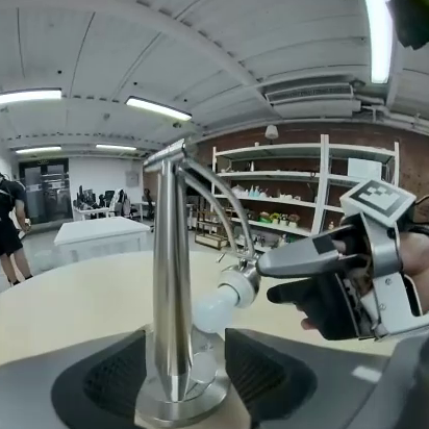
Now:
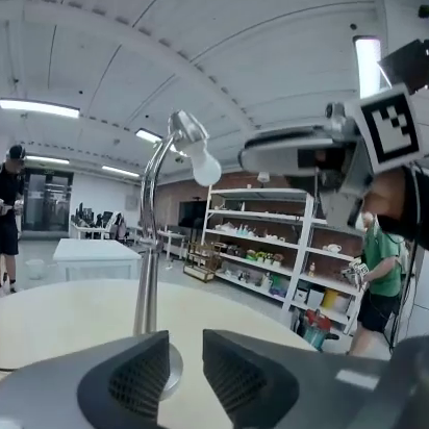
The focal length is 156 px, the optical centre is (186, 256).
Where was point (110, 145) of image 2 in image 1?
[101, 121]
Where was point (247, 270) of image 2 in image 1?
[261, 233]
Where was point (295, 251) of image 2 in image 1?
[312, 210]
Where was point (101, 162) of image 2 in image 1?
[94, 142]
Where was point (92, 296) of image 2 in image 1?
[97, 276]
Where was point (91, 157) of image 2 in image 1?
[82, 138]
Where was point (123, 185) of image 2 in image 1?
[121, 162]
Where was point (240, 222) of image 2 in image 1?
[250, 183]
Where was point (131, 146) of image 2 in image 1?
[123, 118]
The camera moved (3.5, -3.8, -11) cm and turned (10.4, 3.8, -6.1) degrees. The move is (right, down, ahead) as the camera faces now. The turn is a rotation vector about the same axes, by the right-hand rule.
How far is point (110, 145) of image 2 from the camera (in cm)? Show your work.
Match in image 1: (101, 121)
Lens distortion: too large to triangulate
Estimated depth ≈ 337.8 cm
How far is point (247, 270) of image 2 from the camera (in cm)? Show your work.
Match in image 1: (261, 233)
Lens distortion: too large to triangulate
Estimated depth ≈ 315.5 cm
